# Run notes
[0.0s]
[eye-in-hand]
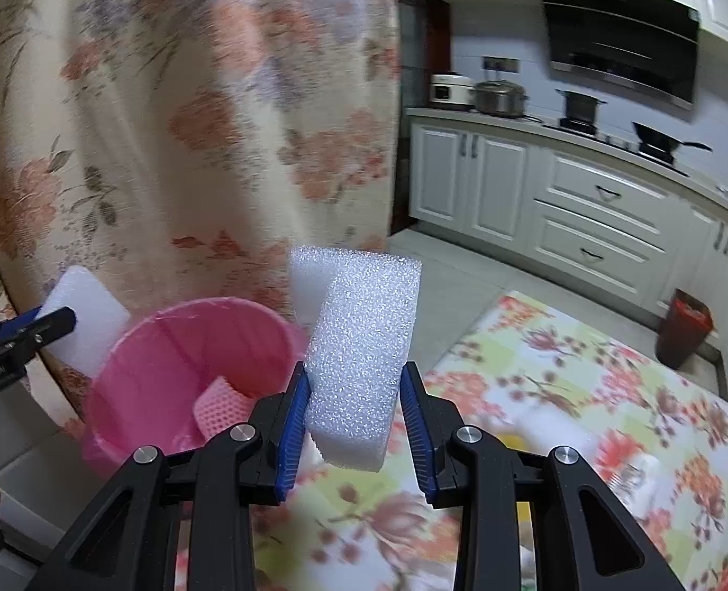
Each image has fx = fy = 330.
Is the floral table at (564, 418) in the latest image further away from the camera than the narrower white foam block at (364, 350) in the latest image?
Yep.
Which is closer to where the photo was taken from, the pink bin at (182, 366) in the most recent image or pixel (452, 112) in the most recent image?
pink bin at (182, 366) in the most recent image
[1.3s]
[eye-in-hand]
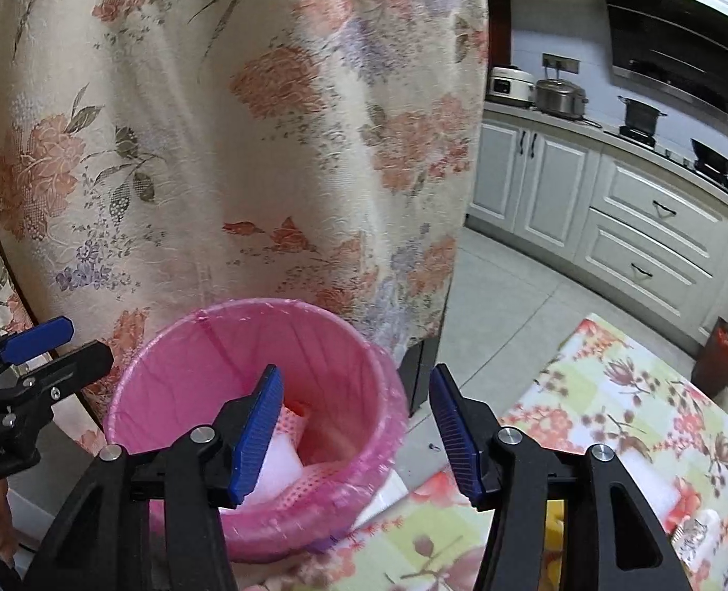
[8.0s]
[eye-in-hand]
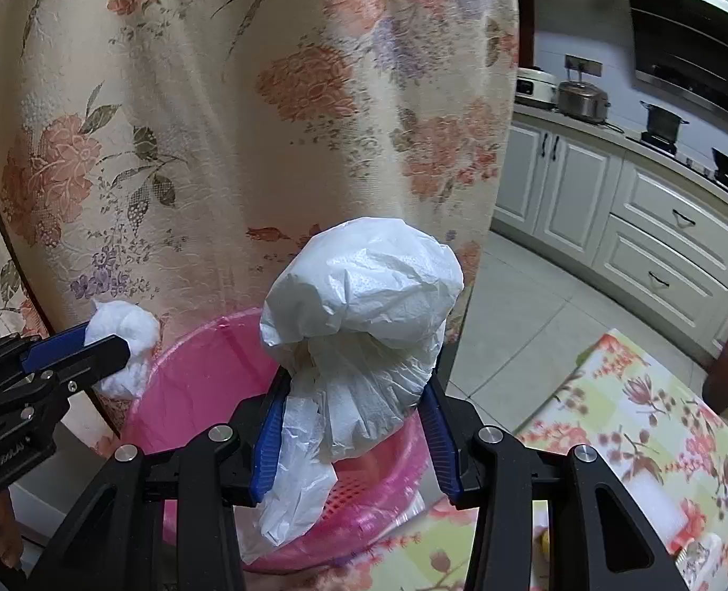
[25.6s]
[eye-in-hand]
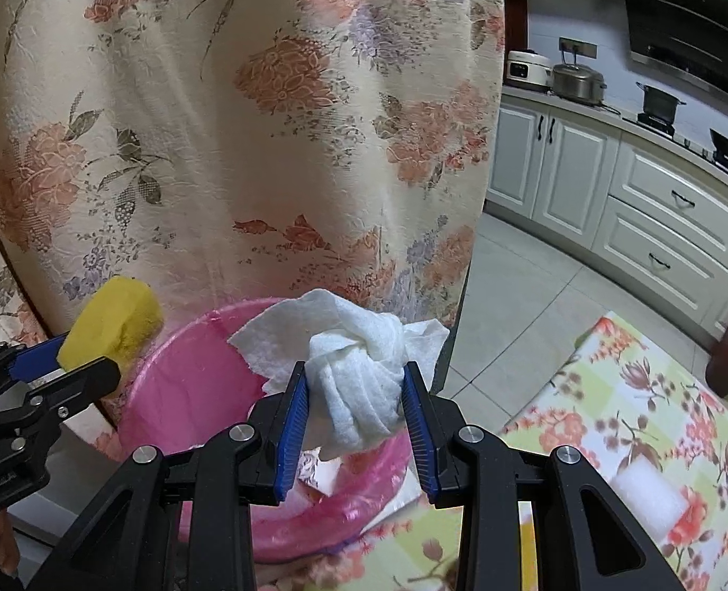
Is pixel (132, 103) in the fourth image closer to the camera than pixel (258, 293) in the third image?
Yep.
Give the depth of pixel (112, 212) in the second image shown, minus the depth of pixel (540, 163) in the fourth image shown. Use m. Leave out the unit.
-1.166
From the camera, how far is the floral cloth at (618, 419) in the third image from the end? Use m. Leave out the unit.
0.257
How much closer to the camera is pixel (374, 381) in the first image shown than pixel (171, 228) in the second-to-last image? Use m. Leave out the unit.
0.134
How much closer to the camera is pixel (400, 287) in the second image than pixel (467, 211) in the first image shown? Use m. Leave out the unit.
1.206
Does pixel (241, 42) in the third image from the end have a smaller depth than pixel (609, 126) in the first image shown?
Yep.
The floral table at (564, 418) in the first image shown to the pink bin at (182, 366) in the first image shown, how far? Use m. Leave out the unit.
0.450
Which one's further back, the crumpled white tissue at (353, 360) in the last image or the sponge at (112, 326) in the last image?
sponge
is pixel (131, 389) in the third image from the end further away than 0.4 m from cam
Nope.
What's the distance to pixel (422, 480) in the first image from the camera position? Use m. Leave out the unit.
0.070
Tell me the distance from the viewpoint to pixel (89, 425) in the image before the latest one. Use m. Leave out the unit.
0.202
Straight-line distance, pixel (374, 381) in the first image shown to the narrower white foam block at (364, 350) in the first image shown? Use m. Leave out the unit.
0.012
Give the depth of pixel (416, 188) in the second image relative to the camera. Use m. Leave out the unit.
0.427
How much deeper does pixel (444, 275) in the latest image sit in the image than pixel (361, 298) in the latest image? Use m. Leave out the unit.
0.158
